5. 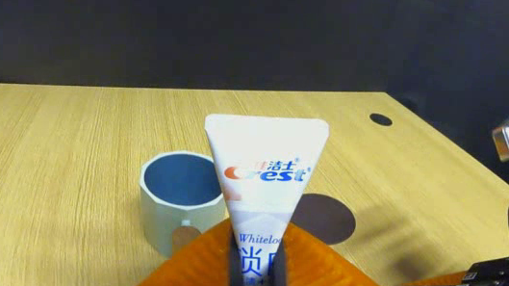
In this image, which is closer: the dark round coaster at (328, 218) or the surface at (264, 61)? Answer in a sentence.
Checking the dark round coaster at (328, 218) against the surface at (264, 61), the one with less depth is the dark round coaster at (328, 218).
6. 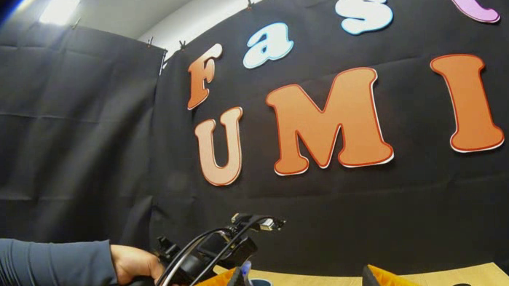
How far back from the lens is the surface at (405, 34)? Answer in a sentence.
The surface at (405, 34) appears at a camera distance of 497 millimetres.
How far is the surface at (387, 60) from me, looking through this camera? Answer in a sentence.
The surface at (387, 60) has a depth from the camera of 526 millimetres.
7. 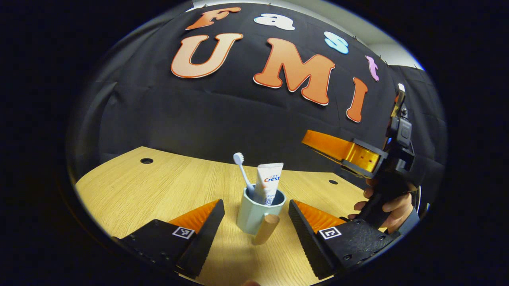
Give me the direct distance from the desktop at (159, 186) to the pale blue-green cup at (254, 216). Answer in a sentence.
The distance of the desktop at (159, 186) from the pale blue-green cup at (254, 216) is about 274 millimetres.
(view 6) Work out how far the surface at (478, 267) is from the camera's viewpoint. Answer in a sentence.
The camera is separated from the surface at (478, 267) by 286 millimetres.
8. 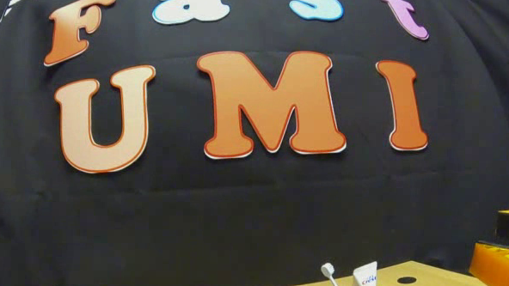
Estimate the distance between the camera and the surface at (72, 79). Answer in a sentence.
From the viewpoint of this photo, the surface at (72, 79) is 751 millimetres away.
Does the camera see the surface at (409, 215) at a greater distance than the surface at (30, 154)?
yes
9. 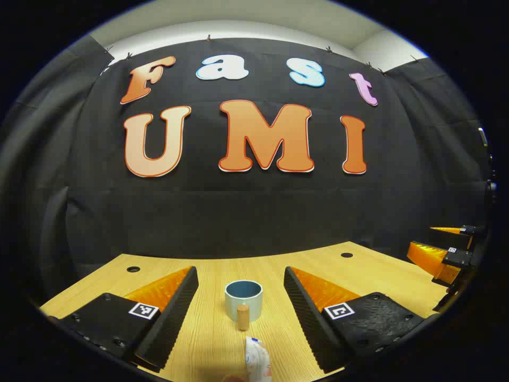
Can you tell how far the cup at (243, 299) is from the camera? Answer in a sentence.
The cup at (243, 299) is at a depth of 251 millimetres.
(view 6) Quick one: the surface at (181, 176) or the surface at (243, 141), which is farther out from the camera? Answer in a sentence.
Between the surface at (243, 141) and the surface at (181, 176), the greater distance from the camera belongs to the surface at (181, 176).
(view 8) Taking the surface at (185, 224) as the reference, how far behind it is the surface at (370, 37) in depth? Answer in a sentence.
The depth offset of the surface at (370, 37) relative to the surface at (185, 224) is 245 millimetres.
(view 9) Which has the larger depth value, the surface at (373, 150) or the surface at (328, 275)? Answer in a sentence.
Between the surface at (373, 150) and the surface at (328, 275), the object deeper in the scene is the surface at (373, 150).
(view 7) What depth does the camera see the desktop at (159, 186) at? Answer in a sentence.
The desktop at (159, 186) appears at a camera distance of 262 millimetres.
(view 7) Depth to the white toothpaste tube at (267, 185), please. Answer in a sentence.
From the lens, the white toothpaste tube at (267, 185) is about 170 millimetres away.
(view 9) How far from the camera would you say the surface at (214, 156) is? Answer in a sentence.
From the lens, the surface at (214, 156) is about 588 millimetres away.
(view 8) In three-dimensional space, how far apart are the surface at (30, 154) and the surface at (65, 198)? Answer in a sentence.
The segment joining the surface at (30, 154) and the surface at (65, 198) has a length of 220 millimetres.
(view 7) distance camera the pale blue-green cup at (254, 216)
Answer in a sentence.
The pale blue-green cup at (254, 216) lies at roughly 179 millimetres from the camera.
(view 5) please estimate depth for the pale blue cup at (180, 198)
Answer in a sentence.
The distance between the camera and the pale blue cup at (180, 198) comes out to 316 millimetres.
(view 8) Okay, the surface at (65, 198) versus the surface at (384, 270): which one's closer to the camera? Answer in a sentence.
Between the surface at (65, 198) and the surface at (384, 270), the one that comes first in depth is the surface at (65, 198).
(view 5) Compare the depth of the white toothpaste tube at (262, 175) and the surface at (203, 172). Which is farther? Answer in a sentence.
Depth comparison of the white toothpaste tube at (262, 175) and the surface at (203, 172): the farther is the surface at (203, 172).
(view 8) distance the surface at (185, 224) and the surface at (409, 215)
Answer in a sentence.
The real-world distance between the surface at (185, 224) and the surface at (409, 215) is approximately 728 millimetres.
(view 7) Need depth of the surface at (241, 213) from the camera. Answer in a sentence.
Looking through the camera, the surface at (241, 213) is about 204 millimetres away.
